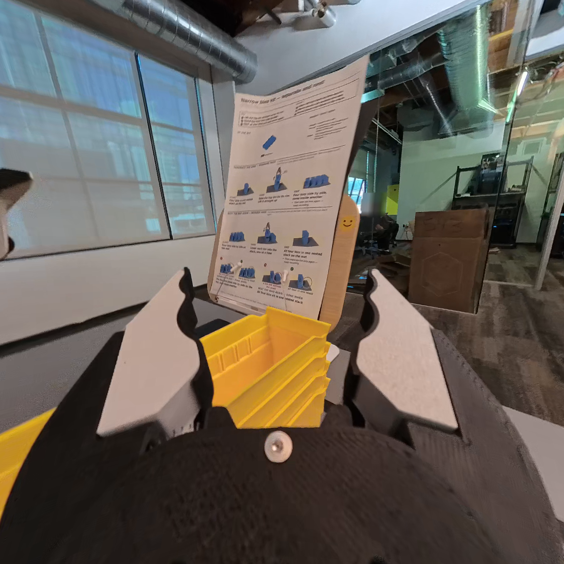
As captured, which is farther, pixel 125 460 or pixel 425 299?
pixel 425 299

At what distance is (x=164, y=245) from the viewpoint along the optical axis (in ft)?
9.971

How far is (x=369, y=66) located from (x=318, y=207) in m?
3.747

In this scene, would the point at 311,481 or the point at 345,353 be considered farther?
the point at 345,353

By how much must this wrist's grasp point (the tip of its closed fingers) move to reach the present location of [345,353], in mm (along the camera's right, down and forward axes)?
(145, 175, 380)

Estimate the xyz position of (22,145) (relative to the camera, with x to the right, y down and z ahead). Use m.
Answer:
(-2.252, -1.184, 2.053)

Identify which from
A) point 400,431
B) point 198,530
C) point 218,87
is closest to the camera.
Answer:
point 198,530

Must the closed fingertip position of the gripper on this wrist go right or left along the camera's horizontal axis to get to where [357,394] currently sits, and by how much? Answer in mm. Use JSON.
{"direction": "right", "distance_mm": 25}

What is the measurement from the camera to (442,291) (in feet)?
7.656

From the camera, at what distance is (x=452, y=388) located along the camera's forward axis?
0.065m

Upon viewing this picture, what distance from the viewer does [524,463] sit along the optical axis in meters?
0.051

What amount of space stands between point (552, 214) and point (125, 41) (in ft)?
16.136

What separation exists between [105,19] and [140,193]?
1563 mm

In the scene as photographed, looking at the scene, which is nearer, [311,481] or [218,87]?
[311,481]

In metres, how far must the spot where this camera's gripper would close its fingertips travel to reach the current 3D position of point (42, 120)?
3.248

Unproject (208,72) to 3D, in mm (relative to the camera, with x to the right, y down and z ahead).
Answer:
(-982, -2800, 3157)

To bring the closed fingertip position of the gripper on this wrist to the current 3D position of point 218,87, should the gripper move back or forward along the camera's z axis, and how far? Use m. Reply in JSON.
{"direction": "forward", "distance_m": 3.014}

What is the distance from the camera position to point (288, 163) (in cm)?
44.2

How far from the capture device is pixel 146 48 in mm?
2612

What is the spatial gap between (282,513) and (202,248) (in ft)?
11.938

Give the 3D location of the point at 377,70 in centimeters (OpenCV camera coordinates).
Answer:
(120.7, -267.7, 299.7)

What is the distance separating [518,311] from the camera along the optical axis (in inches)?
88.54

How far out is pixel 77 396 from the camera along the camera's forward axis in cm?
6.4

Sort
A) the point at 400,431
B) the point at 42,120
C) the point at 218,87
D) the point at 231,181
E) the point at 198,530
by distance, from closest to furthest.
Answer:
the point at 198,530 < the point at 400,431 < the point at 231,181 < the point at 42,120 < the point at 218,87

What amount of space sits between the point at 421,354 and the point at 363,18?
3185mm

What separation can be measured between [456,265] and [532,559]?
2.694 meters

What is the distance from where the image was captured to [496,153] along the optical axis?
4.823 meters
